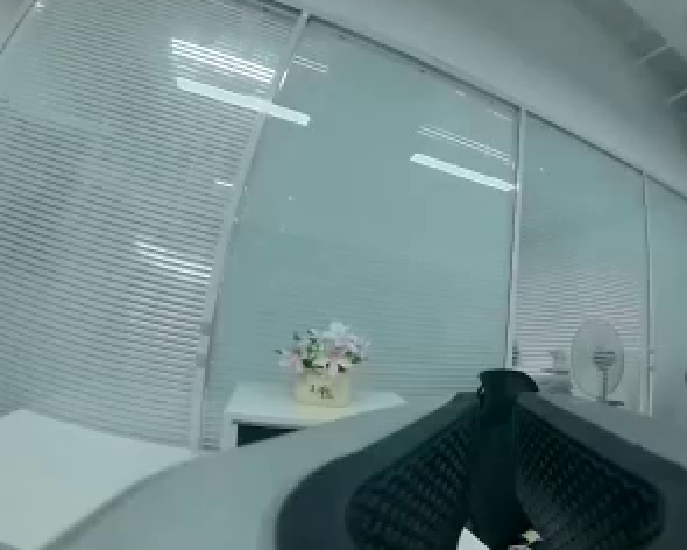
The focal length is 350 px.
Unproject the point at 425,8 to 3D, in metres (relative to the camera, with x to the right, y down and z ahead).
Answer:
(0.293, -1.267, 1.380)

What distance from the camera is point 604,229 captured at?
4.885 ft

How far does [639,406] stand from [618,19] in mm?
2668

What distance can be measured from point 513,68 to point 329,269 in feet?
4.48

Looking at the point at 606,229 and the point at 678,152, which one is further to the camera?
the point at 678,152

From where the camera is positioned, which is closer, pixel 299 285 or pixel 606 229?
pixel 299 285

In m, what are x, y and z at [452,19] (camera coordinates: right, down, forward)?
(0.445, -1.253, 1.407)

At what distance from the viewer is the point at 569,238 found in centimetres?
143.5

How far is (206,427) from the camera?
1.12 m

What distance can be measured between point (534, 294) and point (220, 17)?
1.72 meters

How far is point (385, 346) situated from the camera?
4.068ft

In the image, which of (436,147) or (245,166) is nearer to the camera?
(245,166)

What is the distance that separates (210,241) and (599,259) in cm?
172.5

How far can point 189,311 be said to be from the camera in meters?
1.14

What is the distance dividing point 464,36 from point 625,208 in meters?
1.35

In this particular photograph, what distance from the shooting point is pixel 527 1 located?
152.2 centimetres

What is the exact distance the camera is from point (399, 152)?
131.0 cm

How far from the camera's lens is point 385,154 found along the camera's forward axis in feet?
4.26

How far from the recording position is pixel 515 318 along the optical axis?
1.34 meters

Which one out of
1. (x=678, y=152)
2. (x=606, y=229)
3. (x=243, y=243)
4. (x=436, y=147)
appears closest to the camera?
(x=243, y=243)

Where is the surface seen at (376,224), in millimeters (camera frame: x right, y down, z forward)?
(111, -178, 1272)

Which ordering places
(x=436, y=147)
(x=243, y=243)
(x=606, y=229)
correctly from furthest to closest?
1. (x=606, y=229)
2. (x=436, y=147)
3. (x=243, y=243)

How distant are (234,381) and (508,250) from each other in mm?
1128
